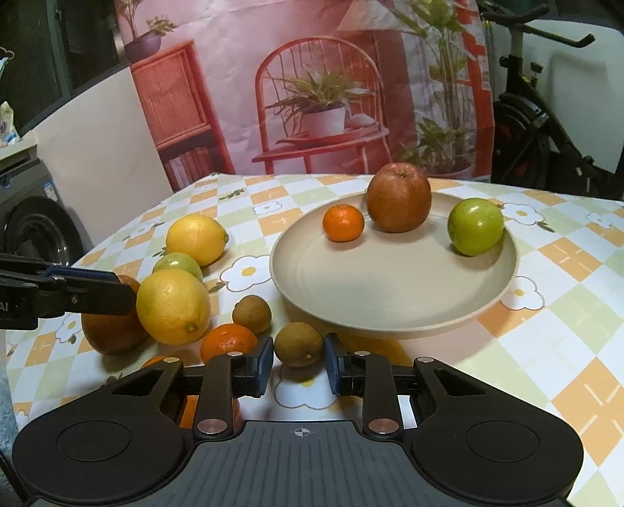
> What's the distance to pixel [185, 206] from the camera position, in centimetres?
approx. 49.4 centimetres
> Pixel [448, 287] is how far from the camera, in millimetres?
approx. 190 millimetres
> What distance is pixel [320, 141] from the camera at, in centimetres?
approx. 85.6 centimetres
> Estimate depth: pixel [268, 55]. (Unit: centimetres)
approx. 67.3 centimetres
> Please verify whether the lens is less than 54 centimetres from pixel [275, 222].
yep
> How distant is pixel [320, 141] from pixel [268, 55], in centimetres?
approx. 32.6 centimetres
